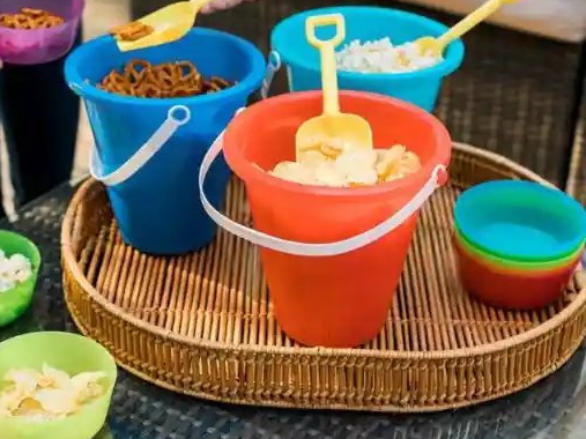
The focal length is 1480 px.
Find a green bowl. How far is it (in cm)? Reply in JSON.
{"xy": [35, 358], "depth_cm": 125.4}
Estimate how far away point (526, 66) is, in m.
1.76
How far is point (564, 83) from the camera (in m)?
1.74
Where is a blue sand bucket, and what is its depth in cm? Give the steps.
Location: (162, 136)
Opposite edges: (146, 252), (176, 42)
Size in pixels = √((176 - 146)² + (252 - 42)²) = 212 px
Physical size ≈ 19.4 cm
Distance = focal length · physical size / size in pixels = 1480 · 19.4 / 212 = 135.4 cm
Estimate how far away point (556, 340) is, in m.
1.25
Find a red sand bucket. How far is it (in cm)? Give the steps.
Location: (326, 222)
Opposite edges: (319, 92), (335, 347)
Size in pixels = √((335 - 319)² + (347 - 92)²) = 256 px
Physical size ≈ 21.1 cm
Distance = focal length · physical size / size in pixels = 1480 · 21.1 / 256 = 122.0 cm
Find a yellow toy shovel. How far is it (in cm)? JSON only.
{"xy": [188, 9], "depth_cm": 137.6}
